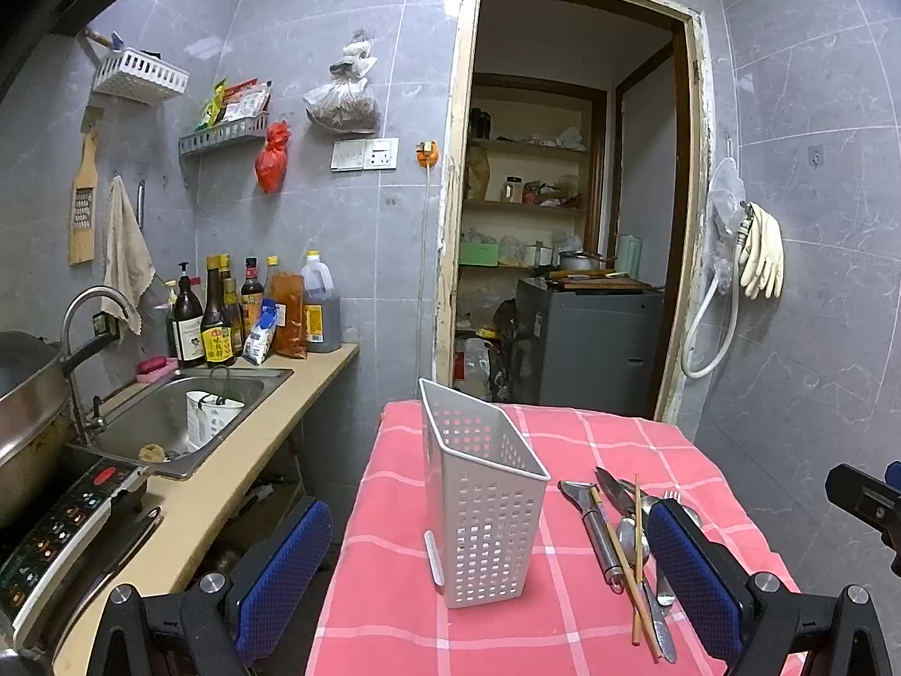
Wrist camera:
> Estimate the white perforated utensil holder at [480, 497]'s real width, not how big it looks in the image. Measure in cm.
7.2 centimeters
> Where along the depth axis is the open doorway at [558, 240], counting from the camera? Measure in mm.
2158 millimeters
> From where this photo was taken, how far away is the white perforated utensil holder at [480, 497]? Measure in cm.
24.6 centimeters
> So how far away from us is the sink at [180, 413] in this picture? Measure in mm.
673 millimeters
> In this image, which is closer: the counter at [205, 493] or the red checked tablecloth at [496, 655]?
the red checked tablecloth
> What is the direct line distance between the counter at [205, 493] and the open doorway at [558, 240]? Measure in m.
2.215 meters
